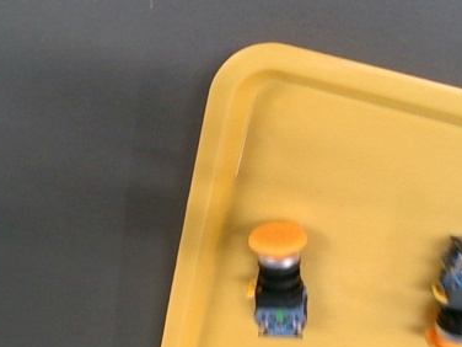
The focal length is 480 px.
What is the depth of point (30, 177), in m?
0.36
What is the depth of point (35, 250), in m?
0.39
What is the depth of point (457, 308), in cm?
31.0
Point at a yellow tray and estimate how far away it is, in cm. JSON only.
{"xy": [386, 161], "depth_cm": 30.5}
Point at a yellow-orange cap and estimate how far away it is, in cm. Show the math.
Position in the image: (277, 240)
Edges: (248, 240), (306, 240)
Span in pixels = 306 - 248 = 58 px
Physical span ≈ 3.8 cm
Depth = focal length × physical span / span in pixels = 480 × 3.8 / 58 = 31.4 cm
